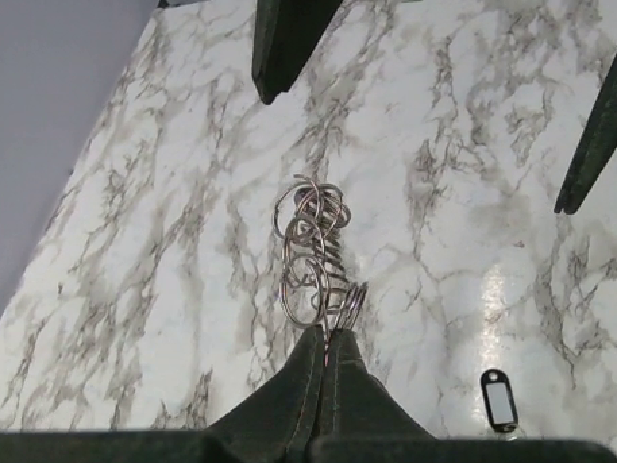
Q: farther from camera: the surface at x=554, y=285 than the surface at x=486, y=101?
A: no
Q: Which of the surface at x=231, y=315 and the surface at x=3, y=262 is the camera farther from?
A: the surface at x=3, y=262
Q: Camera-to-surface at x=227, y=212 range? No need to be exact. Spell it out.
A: sixty centimetres
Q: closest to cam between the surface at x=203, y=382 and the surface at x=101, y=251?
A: the surface at x=203, y=382
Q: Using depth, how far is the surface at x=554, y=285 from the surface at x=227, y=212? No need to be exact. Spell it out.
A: thirty-five centimetres
